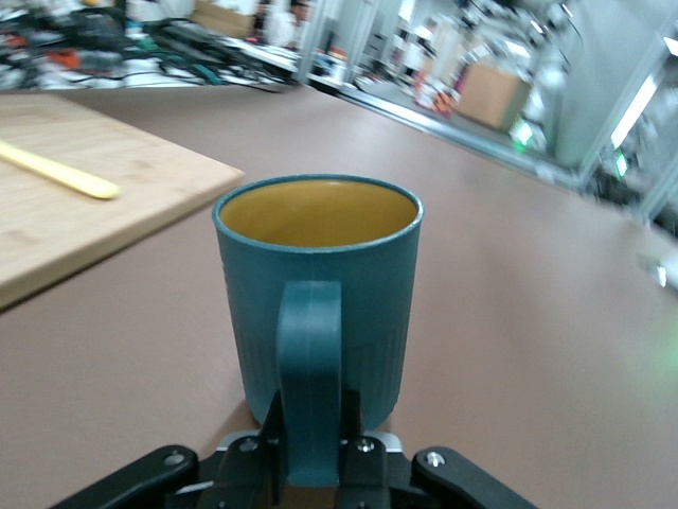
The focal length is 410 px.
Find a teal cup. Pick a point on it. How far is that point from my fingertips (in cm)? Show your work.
Where the fingertips would meet: at (316, 414), depth ≈ 16.4 cm
Teal cup: at (300, 292), depth ≈ 12.4 cm
Forward = object depth − fingertip depth = 12.4 − 16.4 = -4.0 cm
Right of the fingertips ≈ -0.2 cm
Down from the fingertips ≈ -5.2 cm
Straight-line distance = √(forward² + right² + down²) = √((-4.0)² + (-0.2)² + (-5.2)²) = 6.6 cm
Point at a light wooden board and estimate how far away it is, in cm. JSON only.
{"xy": [57, 230], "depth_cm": 24.9}
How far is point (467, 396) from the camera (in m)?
0.264
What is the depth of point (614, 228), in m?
1.003
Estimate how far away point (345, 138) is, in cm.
85.0
